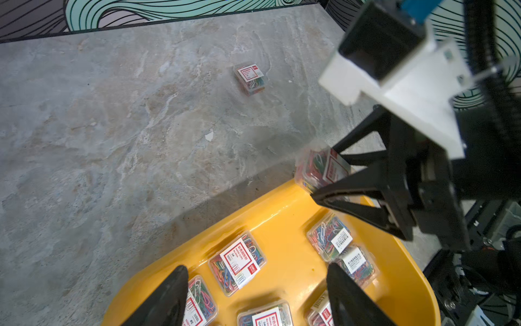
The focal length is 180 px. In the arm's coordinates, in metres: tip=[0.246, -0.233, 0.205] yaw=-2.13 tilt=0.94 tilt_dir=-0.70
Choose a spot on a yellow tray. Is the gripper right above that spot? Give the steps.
Yellow tray: pixel (277, 219)
Going straight down, the gripper lands at: (232, 265)
Offset right in the picture: about 0.070 m
Offset up in the picture: about 0.062 m
Picture right, in the arm's axes = (cos(yaw), sin(yaw)) = (cos(-2.13), sin(-2.13)) = (-0.531, -0.848)
Picture up, in the arm's axes = (-sin(yaw), cos(yaw)) = (0.848, -0.531)
Move = offset right * picture right + offset up * picture up = 0.070 * (-0.531, -0.848) + 0.062 * (0.848, -0.531) = (0.015, -0.092) m
Goal = tip + move = (0.246, -0.233) + (0.015, -0.092) = (0.261, -0.325) m
Distance to move = sqrt(0.015^2 + (-0.092)^2) = 0.093 m
Lined up (within 0.02 m)? 0.093 >= 0.02, so no
